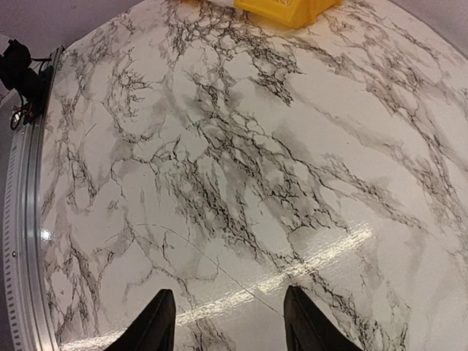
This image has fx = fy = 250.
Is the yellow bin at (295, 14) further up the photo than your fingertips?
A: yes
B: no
A
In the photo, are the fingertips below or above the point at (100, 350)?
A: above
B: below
A
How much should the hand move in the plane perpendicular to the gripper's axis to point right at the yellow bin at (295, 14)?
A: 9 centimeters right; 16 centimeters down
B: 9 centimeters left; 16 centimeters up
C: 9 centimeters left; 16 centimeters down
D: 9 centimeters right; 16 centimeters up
D
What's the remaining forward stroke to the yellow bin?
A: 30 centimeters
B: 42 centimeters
A
